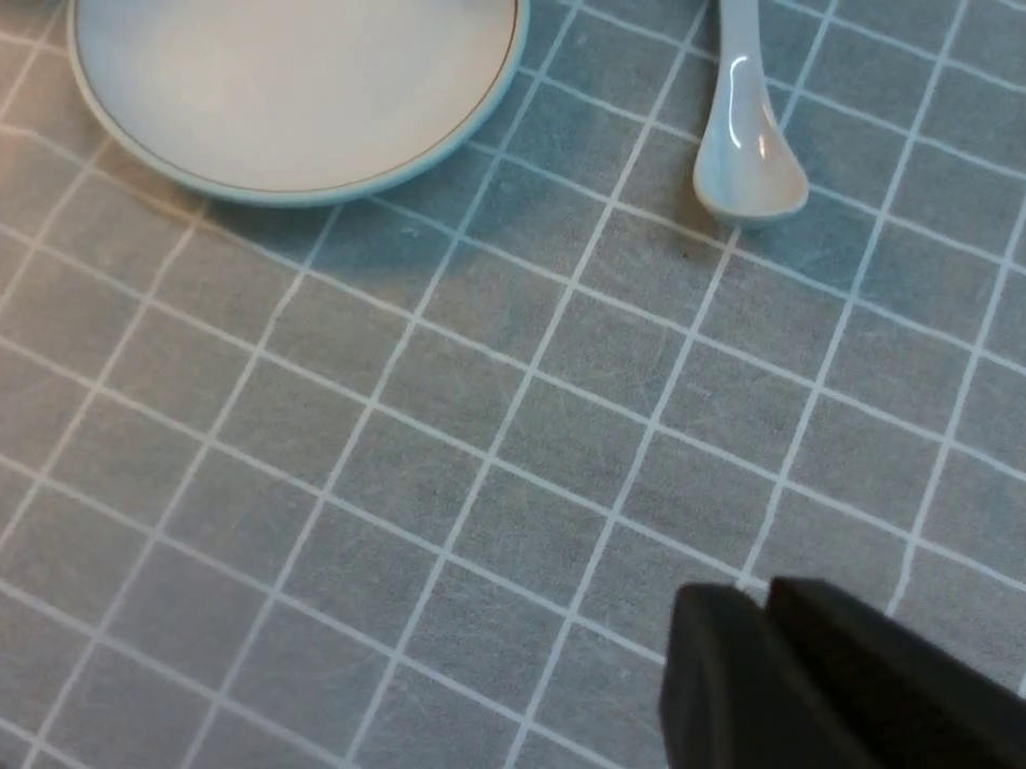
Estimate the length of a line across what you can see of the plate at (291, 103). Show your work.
Physical size: about 16.0 cm
Edge pixels: (89, 103), (497, 103)
Size in the image = 497 - 89 = 408 px
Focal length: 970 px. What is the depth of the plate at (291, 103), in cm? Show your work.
Depth = focal length * physical size / size in the image = 970 * 16.0 / 408 = 38.0 cm
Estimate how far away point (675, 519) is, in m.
0.346
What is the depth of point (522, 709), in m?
0.329
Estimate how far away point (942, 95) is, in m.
0.395
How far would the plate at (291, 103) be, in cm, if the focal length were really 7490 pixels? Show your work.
Depth = focal length * physical size / size in the image = 7490 * 16.0 / 408 = 293.7 cm
